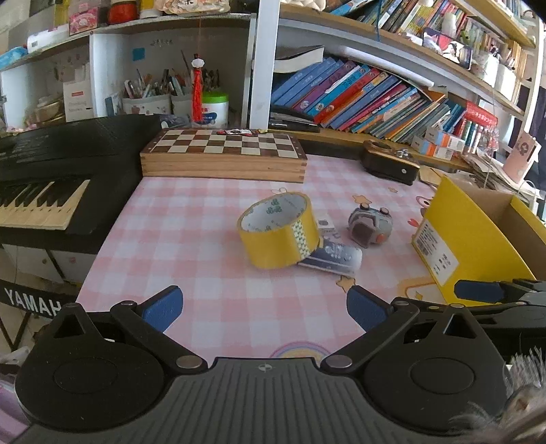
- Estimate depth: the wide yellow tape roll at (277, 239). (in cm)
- about 23.9 cm
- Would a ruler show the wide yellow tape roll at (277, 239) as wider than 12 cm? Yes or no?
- no
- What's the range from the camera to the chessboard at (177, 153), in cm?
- about 39.1 cm
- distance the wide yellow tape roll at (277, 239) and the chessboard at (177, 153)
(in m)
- about 0.254 m
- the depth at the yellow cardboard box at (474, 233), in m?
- about 0.216 m
